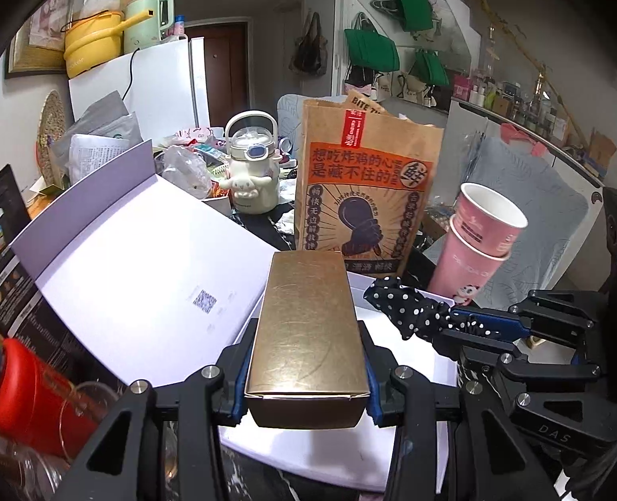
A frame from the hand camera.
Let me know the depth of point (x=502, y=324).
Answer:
11.1 cm
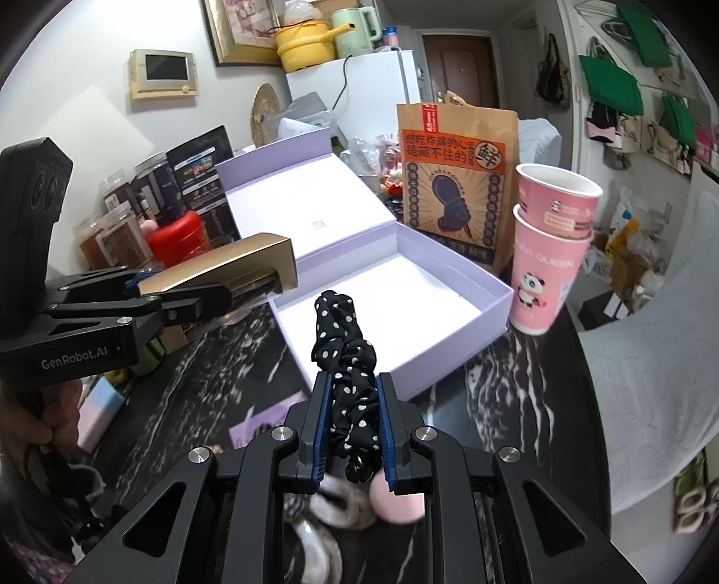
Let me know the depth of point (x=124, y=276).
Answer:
13.7 cm
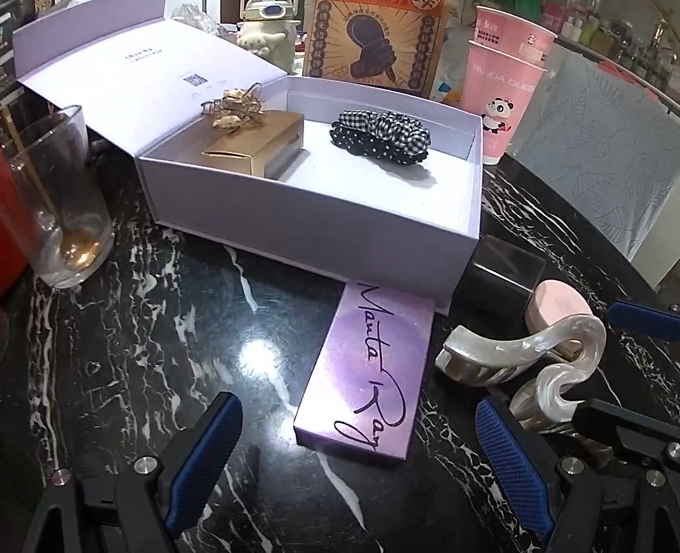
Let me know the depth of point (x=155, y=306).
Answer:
17.8 cm
